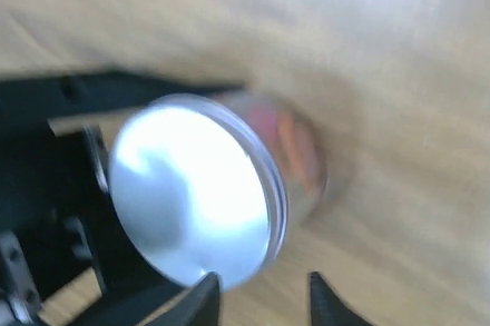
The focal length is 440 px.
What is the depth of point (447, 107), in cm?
19.1
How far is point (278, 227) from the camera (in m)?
0.174
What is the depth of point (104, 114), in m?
0.187
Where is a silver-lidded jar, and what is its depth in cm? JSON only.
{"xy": [214, 177], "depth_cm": 17.3}
